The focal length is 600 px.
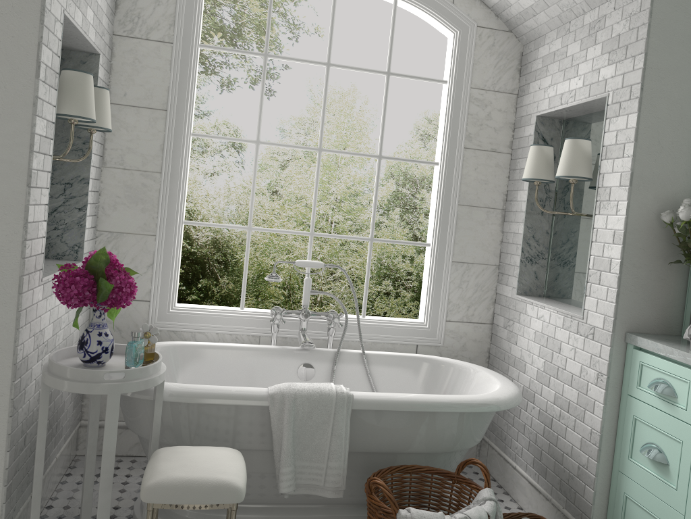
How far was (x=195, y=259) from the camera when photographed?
8.51 metres

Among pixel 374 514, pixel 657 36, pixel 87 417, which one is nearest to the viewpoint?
pixel 374 514

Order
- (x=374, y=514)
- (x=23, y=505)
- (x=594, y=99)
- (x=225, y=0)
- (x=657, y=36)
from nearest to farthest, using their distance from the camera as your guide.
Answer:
(x=374, y=514)
(x=23, y=505)
(x=657, y=36)
(x=594, y=99)
(x=225, y=0)

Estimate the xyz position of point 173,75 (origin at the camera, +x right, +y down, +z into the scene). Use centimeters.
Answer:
(-99, -92, 345)

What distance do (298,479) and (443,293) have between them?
1674 mm

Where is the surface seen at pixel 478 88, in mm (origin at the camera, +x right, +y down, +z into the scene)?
(846, -927, 3815)

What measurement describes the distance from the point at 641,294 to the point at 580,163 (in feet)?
2.32

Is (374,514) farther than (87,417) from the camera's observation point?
No

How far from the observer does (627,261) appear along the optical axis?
2.73 metres

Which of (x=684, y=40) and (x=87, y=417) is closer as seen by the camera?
(x=684, y=40)

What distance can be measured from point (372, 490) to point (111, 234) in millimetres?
2083

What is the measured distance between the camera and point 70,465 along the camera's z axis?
11.0ft

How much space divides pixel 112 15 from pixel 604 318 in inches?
119

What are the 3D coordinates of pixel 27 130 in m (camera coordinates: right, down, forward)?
(-1.18, -0.38, 2.22)

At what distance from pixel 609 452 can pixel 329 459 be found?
131 cm

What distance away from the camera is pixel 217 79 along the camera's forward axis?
8.44 meters

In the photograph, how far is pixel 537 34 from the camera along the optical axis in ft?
12.0

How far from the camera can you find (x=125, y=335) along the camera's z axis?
3.49 meters

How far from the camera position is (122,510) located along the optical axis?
293 centimetres

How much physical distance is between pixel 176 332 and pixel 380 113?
6063mm

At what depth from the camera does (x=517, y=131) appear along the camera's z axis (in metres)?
3.82

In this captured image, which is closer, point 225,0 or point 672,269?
point 672,269

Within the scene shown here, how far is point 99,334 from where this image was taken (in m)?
2.30
